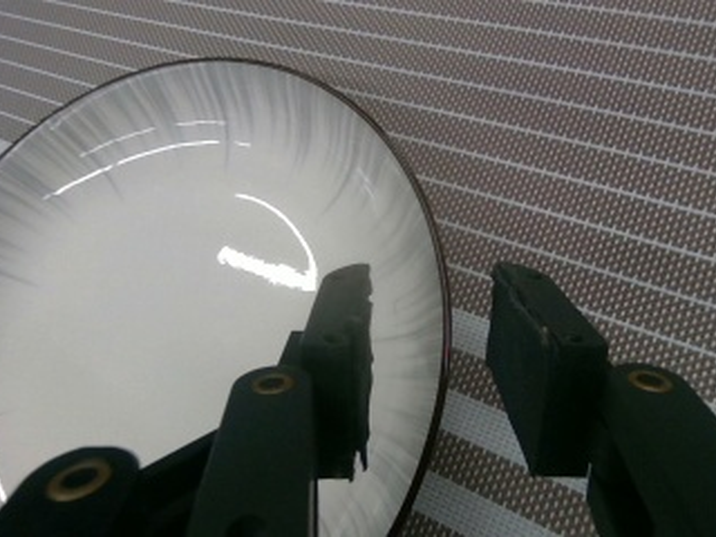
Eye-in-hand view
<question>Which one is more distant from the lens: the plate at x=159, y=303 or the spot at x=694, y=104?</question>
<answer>the plate at x=159, y=303</answer>
